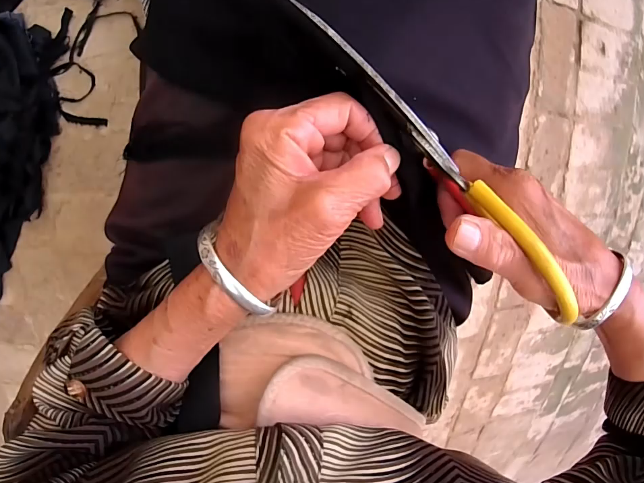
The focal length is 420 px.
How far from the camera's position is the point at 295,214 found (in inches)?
7.18

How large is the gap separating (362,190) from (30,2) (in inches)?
29.73

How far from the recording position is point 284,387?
0.833 ft

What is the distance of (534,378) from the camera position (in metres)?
1.144

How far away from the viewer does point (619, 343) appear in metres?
0.208

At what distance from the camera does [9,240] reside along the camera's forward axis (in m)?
0.678

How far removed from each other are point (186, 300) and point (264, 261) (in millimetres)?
49

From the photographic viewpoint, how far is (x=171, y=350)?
0.708ft

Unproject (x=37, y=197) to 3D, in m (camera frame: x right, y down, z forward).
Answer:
(-0.534, -0.086, 0.645)

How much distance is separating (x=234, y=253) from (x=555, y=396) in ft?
4.771

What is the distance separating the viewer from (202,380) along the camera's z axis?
262 mm

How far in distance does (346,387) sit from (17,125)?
699mm

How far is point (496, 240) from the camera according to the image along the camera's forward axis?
0.173 metres

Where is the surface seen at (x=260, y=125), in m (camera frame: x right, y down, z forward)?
(-0.028, -0.053, 0.182)

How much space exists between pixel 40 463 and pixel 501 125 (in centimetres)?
39.2

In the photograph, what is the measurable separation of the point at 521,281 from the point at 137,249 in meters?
0.271

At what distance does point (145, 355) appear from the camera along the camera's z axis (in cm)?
21.5

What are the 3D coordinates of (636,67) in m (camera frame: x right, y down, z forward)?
(0.784, -0.432, 0.739)
